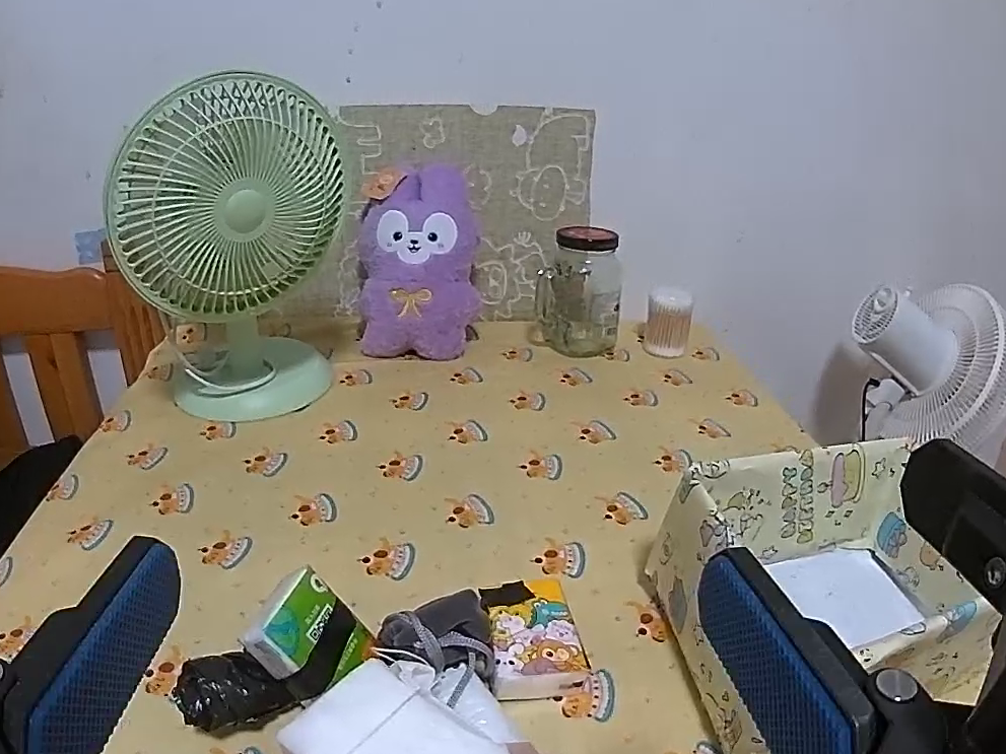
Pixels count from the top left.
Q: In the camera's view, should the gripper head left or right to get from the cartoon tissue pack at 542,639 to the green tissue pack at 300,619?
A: Left.
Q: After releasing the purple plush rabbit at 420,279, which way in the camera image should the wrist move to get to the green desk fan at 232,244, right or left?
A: Left.
